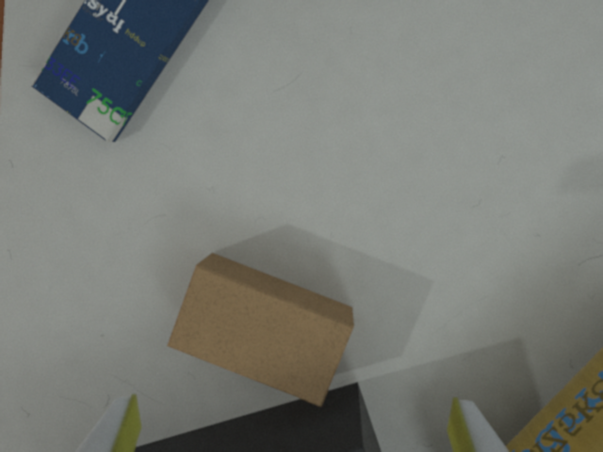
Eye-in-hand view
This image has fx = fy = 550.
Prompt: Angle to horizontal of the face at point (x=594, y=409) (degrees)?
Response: 70

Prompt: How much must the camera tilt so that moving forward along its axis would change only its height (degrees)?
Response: 8

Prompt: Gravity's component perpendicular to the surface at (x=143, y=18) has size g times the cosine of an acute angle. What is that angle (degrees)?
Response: 0

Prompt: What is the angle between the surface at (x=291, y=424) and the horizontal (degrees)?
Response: 90

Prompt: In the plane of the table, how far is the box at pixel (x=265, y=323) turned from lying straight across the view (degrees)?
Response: 21

